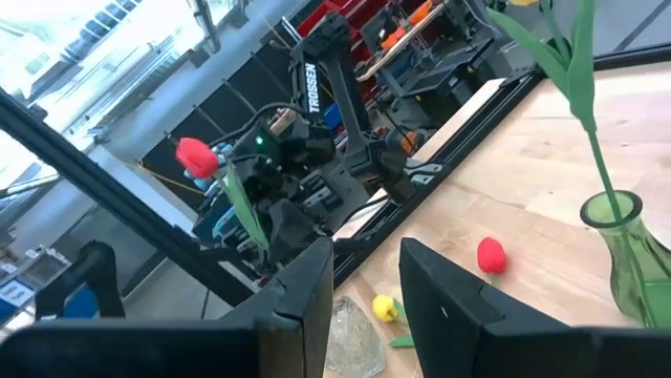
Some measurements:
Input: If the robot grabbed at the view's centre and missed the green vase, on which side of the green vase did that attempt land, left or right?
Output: Left
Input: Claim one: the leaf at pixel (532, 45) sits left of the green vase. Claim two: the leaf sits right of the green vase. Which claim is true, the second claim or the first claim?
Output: The first claim
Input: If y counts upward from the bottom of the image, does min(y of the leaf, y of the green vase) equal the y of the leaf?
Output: No
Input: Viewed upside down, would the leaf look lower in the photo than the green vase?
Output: Yes
